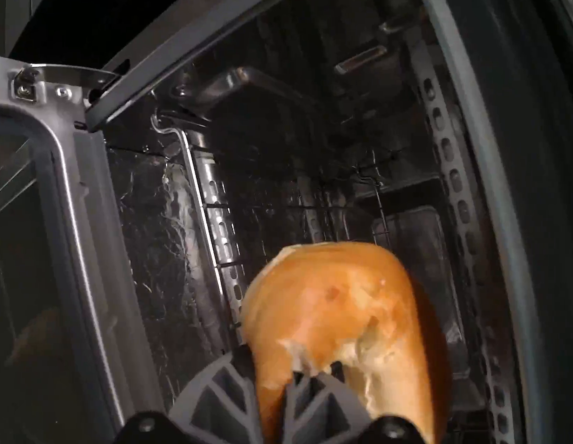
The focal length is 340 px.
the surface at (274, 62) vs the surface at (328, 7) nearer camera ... surface at (328, 7)
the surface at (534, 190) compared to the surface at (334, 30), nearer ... surface at (534, 190)
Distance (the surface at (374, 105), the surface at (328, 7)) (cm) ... 10.4
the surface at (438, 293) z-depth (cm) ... 37.6
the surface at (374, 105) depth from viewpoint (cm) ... 22.1
